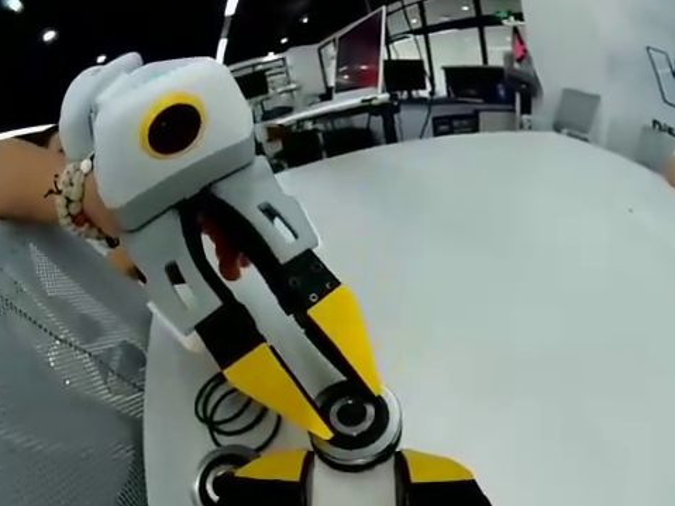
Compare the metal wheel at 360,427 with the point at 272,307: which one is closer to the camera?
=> metal wheel at 360,427
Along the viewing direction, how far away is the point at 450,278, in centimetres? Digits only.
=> 21.0
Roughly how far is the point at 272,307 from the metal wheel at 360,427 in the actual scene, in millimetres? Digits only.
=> 128
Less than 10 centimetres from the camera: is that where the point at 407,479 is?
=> Yes
